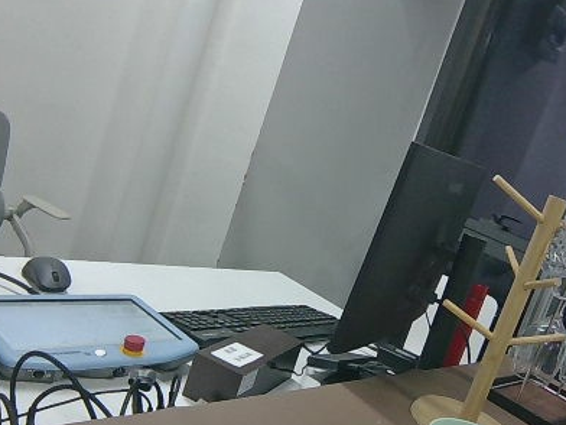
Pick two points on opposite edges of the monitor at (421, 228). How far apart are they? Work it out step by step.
Actual span ≈ 32.2 cm
Edge pixels: (374, 343), (451, 156)
Span in the image = √((451 − 374)² + (343 − 156)²) = 202 px
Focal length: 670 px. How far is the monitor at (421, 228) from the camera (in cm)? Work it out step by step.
Distance from the camera = focal length × actual span ÷ span in the image = 670 × 32.2 ÷ 202 = 106.8 cm
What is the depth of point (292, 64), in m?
2.409
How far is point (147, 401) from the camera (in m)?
0.801
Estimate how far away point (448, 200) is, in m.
1.146
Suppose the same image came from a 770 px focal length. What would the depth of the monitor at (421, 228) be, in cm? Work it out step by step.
Distance from the camera = focal length × actual span ÷ span in the image = 770 × 32.2 ÷ 202 = 122.7 cm
